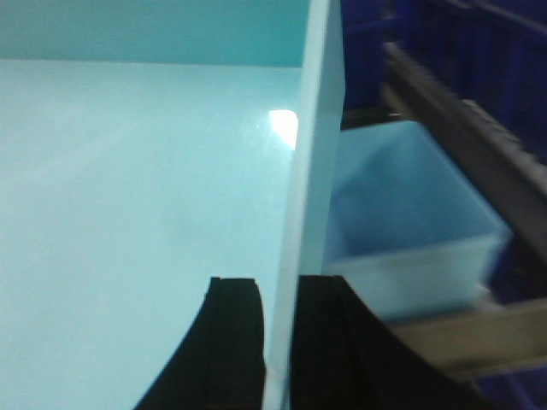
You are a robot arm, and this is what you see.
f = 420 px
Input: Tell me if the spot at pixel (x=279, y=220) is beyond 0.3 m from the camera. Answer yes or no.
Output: no
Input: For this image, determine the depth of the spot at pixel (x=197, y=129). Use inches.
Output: 8.7
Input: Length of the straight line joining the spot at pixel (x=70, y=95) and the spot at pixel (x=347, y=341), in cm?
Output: 21.7
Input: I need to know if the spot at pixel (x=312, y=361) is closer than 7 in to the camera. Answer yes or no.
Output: yes
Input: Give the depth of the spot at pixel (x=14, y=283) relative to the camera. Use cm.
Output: 21.4
